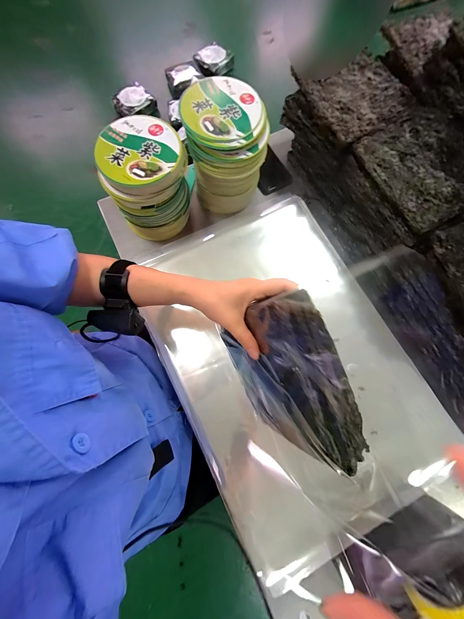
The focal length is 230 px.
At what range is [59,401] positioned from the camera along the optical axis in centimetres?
22.4

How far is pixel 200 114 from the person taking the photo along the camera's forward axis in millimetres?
376

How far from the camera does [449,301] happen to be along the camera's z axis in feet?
1.231

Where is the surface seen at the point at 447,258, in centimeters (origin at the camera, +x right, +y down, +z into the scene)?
(32.4, -7.6, 34.8)

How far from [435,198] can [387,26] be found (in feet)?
1.349

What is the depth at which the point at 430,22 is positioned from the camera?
1.587ft

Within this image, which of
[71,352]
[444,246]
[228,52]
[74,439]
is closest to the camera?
[74,439]

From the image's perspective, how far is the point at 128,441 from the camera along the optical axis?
24.1 cm

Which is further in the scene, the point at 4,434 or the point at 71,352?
the point at 71,352

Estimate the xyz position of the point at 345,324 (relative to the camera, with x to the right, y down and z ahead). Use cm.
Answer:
(22.9, 3.0, 46.8)

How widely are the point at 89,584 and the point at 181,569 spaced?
1.125 meters

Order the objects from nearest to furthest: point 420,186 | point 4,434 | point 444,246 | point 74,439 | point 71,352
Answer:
point 4,434
point 74,439
point 71,352
point 444,246
point 420,186

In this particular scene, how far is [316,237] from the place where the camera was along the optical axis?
522 mm

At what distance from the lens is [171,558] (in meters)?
0.918

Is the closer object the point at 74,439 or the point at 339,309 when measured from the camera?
the point at 74,439

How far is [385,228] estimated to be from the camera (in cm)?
42.4

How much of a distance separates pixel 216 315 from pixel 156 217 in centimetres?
26.2

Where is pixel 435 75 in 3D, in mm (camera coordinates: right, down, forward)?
(370, -424, 421)

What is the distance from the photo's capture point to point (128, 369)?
0.393 metres

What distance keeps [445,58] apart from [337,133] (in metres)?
0.211

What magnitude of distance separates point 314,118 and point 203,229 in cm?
30.0

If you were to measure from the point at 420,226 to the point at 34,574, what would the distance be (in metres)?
0.582
